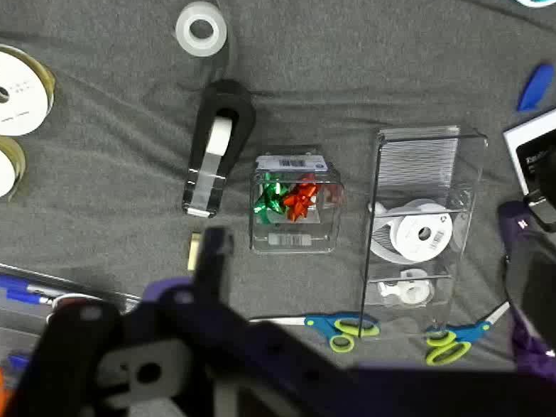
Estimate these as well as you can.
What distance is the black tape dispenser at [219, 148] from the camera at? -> 57.9 centimetres.
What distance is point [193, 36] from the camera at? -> 55.6 centimetres.
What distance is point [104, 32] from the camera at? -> 55.3 centimetres.
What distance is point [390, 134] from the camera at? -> 64.4 centimetres.
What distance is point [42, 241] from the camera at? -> 70.7 centimetres.
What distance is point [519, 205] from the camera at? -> 71.0 centimetres.
